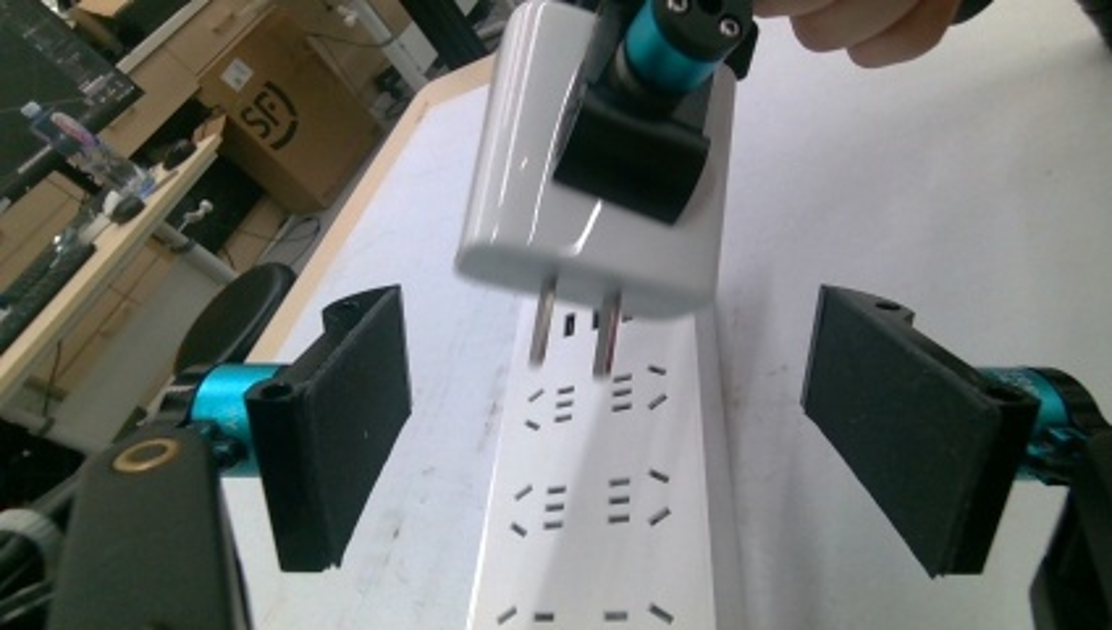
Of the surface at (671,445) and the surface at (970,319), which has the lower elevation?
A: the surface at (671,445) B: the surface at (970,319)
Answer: B: the surface at (970,319)
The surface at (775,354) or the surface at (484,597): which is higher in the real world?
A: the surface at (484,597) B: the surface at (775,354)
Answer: A: the surface at (484,597)
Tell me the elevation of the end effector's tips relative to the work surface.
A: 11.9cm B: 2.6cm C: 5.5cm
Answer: A: 11.9cm
